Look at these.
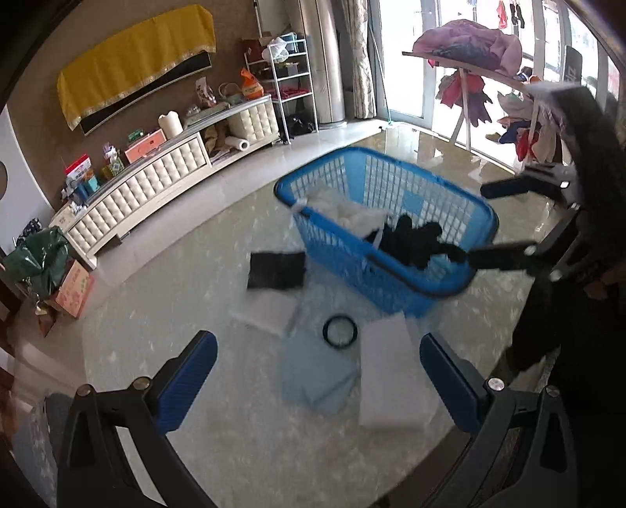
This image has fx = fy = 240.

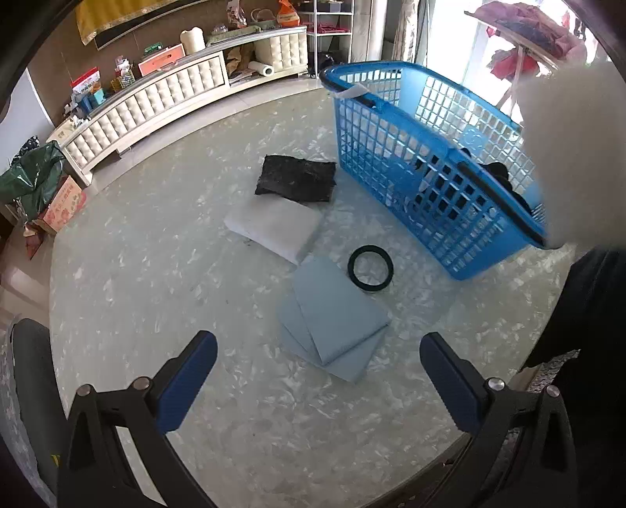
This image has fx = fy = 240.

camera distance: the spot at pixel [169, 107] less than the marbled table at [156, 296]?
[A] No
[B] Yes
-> A
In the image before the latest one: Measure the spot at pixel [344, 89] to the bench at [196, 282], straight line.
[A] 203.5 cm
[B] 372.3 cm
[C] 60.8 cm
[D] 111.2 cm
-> A
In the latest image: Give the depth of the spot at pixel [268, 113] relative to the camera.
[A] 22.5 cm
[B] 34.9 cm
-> B
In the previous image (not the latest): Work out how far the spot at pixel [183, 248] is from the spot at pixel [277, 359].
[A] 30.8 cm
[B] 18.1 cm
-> A
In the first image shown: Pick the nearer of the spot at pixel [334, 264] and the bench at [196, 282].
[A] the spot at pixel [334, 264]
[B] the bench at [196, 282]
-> A
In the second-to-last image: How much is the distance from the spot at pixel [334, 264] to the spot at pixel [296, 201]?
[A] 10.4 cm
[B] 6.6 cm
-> A
